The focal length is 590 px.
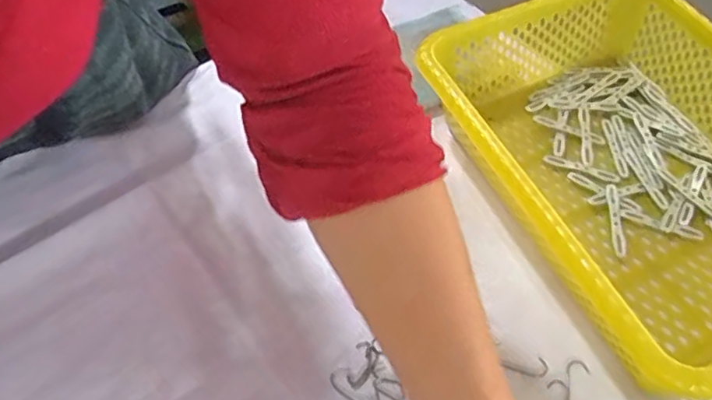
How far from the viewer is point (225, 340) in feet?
1.50

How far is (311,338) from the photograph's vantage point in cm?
44.9

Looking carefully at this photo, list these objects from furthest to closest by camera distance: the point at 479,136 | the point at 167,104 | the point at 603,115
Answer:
the point at 167,104 → the point at 603,115 → the point at 479,136

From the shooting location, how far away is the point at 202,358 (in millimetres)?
450

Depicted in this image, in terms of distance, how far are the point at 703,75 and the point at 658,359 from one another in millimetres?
309

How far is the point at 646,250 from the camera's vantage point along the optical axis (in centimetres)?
45.6

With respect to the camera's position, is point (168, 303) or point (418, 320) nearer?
point (418, 320)

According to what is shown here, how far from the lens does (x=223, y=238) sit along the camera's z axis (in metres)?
0.52

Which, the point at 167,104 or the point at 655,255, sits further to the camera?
the point at 167,104

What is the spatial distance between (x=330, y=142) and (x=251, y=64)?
0.05m

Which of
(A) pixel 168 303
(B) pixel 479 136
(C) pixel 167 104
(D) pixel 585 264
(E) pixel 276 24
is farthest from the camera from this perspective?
(C) pixel 167 104

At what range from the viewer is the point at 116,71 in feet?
1.72

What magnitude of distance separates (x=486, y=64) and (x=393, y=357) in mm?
347

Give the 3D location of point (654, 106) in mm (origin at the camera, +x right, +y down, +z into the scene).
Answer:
(292, -92, 540)

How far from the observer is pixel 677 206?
470mm

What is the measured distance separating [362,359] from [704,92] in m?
0.39

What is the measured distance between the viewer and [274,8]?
244 mm

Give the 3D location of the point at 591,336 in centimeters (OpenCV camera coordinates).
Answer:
(17.4, 10.1, 41.6)

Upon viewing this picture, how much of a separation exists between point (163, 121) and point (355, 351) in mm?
313

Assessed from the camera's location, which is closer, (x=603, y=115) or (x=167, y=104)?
(x=603, y=115)

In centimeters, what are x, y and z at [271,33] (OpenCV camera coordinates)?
(-3.4, -6.9, 25.2)

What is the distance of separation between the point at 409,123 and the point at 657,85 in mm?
393

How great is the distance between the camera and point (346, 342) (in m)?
0.44
